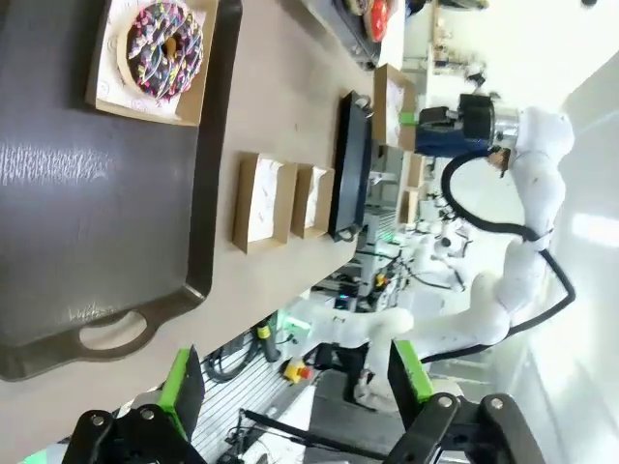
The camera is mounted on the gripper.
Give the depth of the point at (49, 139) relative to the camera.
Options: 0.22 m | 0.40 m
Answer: 0.22 m
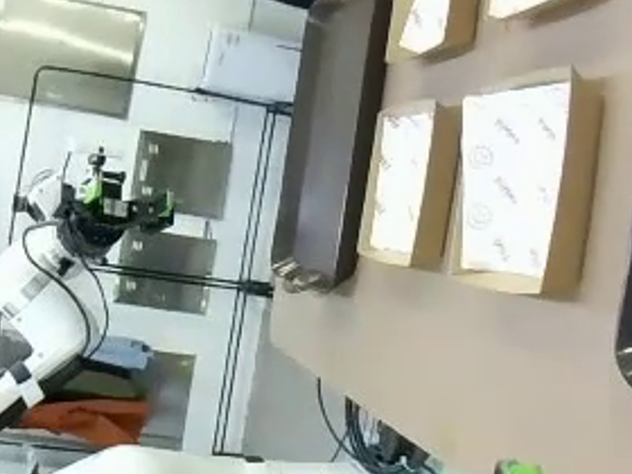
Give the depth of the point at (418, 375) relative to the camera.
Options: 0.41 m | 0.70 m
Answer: 0.70 m
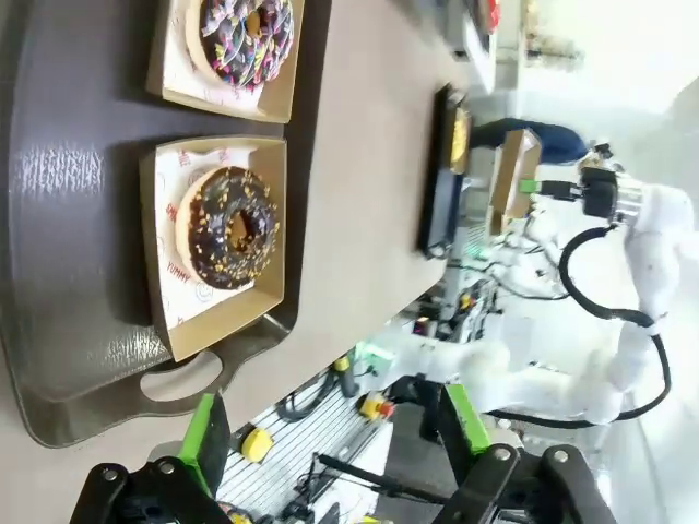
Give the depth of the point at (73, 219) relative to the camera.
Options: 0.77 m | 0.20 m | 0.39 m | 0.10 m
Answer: 0.20 m
